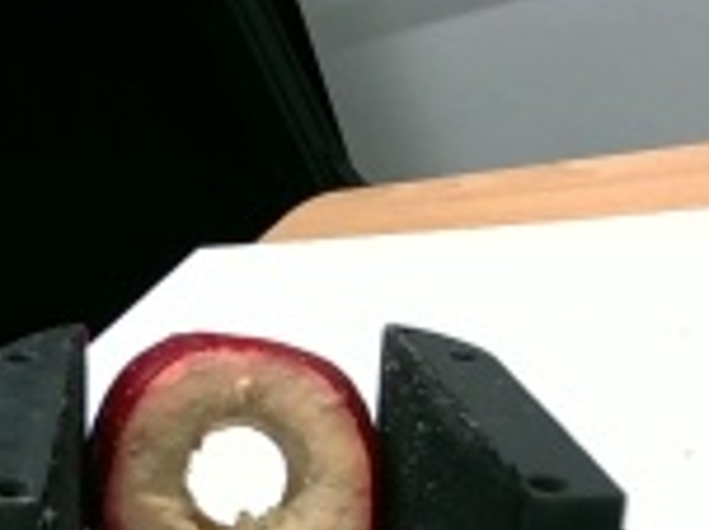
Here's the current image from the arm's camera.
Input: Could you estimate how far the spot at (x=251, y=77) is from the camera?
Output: 138.8 cm
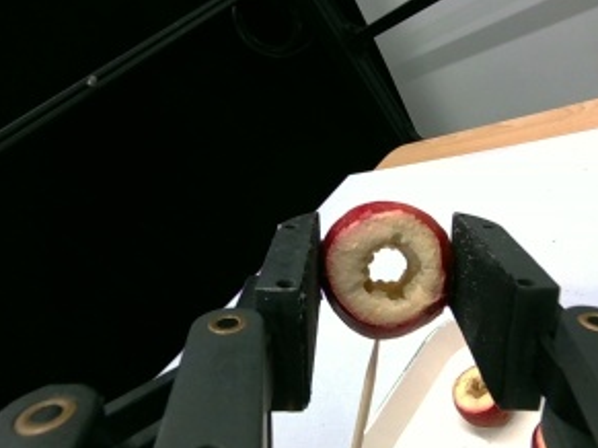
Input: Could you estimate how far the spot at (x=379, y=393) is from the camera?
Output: 27.6 cm
